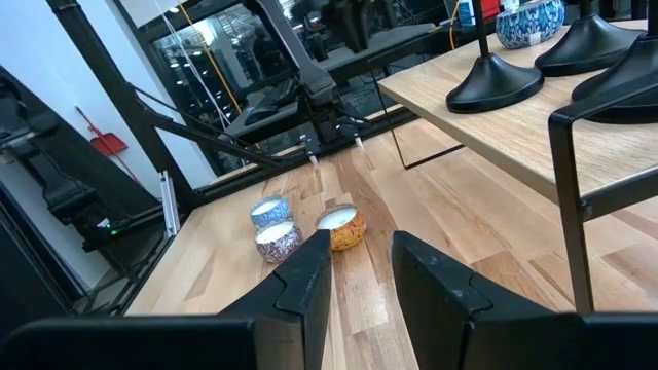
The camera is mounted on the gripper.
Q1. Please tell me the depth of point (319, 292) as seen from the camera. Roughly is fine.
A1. 3 inches

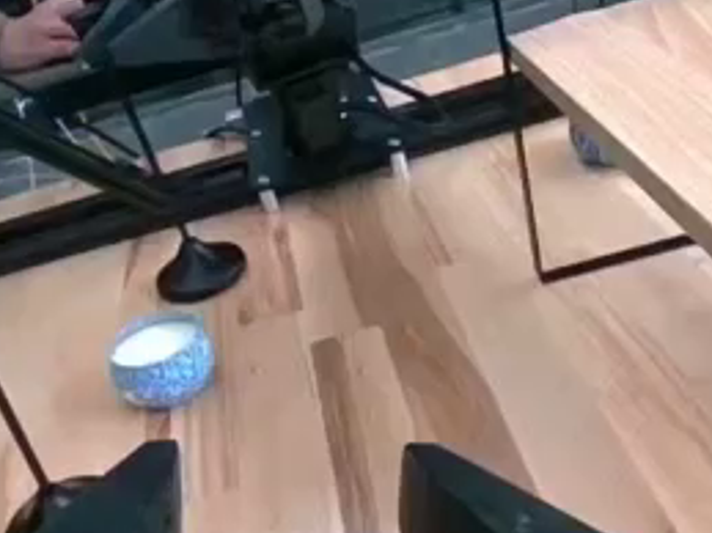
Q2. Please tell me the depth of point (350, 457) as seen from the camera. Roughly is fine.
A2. 18 inches

